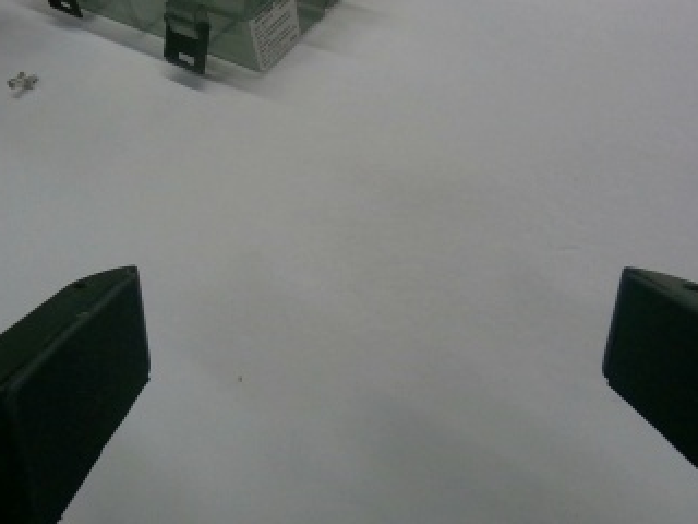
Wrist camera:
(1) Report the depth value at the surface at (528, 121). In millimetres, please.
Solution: About 222 mm.
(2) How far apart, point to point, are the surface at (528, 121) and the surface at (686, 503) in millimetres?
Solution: About 158 mm.
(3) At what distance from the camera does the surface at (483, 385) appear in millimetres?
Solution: About 162 mm.
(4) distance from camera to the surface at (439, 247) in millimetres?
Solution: About 191 mm.
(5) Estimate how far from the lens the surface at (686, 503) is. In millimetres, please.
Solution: About 141 mm.
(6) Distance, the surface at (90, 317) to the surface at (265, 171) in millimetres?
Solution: About 156 mm.
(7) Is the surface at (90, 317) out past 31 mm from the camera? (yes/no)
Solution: Yes.
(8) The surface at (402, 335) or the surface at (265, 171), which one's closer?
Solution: The surface at (402, 335).
